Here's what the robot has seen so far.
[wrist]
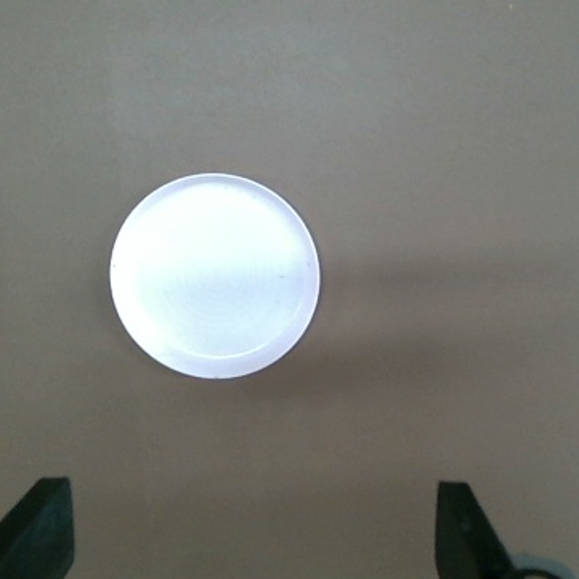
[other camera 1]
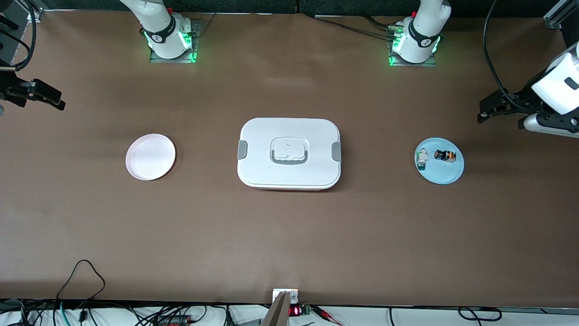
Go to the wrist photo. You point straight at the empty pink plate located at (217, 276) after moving 6.2cm to the left and 0.8cm up.
